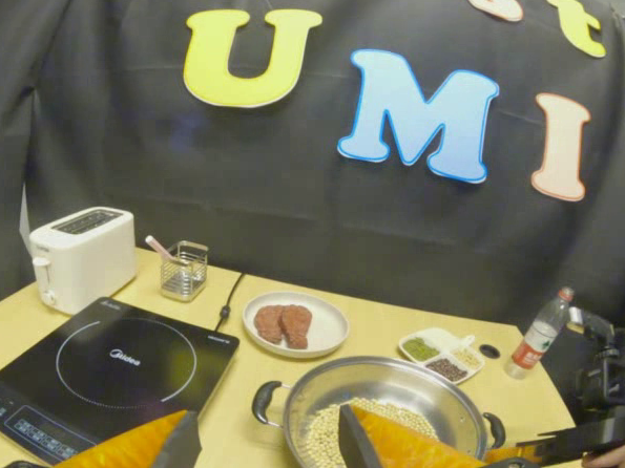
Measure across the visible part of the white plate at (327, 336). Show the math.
Physical size ≈ 21.6 cm
Opposite edges: (244, 324), (348, 324)
Size in pixels = 348 − 244 = 104 px
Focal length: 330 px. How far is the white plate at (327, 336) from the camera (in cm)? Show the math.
Distance from the camera = focal length × physical size / size in pixels = 330 × 21.6 / 104 = 68.5 cm
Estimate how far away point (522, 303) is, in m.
0.78
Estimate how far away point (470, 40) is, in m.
0.55
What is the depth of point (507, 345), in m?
0.67
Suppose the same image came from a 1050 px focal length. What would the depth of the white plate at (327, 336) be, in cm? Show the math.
Distance from the camera = focal length × physical size / size in pixels = 1050 × 21.6 / 104 = 218.1 cm
